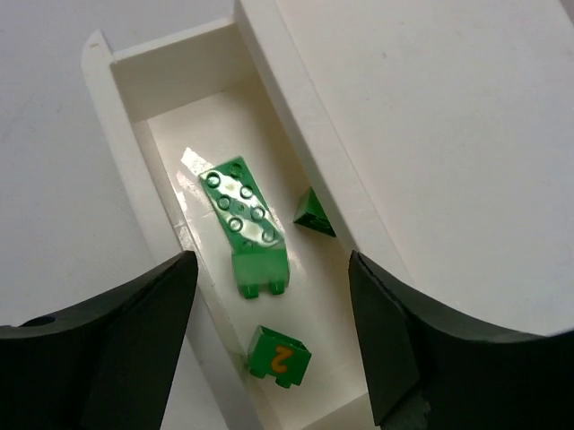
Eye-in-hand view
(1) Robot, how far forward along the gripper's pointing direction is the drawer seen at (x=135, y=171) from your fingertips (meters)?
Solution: About 0.041 m.
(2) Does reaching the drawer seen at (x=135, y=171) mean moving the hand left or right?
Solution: Confirmed: left.
